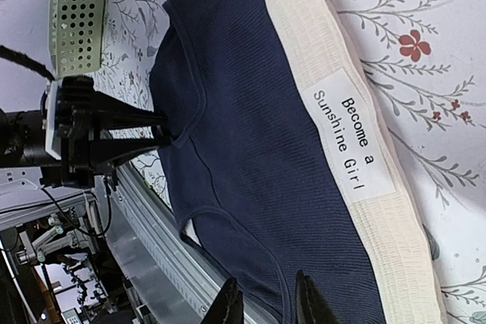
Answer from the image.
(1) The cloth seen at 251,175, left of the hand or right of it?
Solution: Left
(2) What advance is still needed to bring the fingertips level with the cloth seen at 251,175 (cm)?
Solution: Approximately 10.5 cm
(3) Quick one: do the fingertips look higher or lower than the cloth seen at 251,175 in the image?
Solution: Lower
